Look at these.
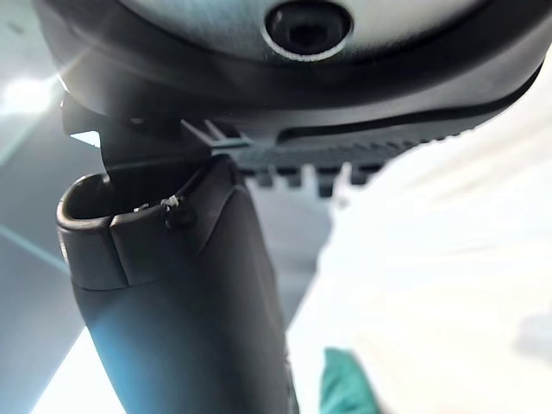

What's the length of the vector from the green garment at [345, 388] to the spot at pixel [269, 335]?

Approx. 0.293 m

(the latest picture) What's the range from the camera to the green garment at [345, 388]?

Approx. 0.301 m

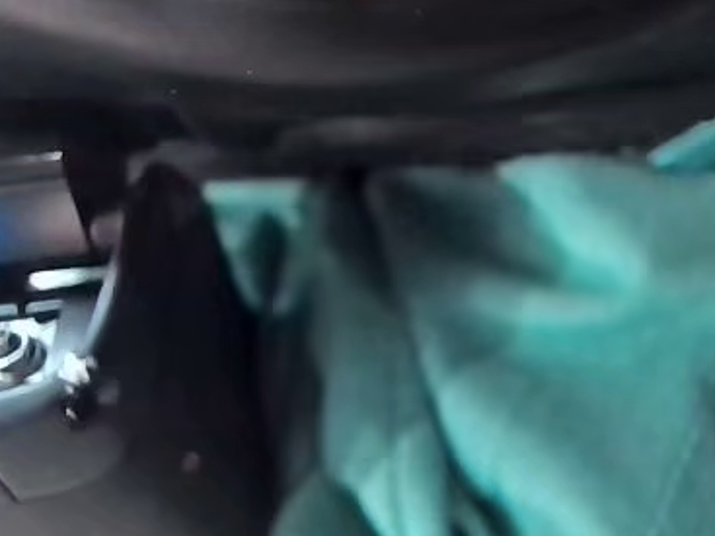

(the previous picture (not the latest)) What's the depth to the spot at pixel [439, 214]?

Approx. 0.305 m

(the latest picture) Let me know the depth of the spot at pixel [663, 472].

Approx. 0.066 m

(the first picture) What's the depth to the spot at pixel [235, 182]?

Approx. 0.067 m

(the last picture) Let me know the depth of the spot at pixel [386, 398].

Approx. 0.066 m

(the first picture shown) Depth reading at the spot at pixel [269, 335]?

Approx. 0.076 m

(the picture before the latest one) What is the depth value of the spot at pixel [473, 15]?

Approx. 0.041 m

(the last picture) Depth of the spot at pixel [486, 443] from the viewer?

Approx. 0.065 m

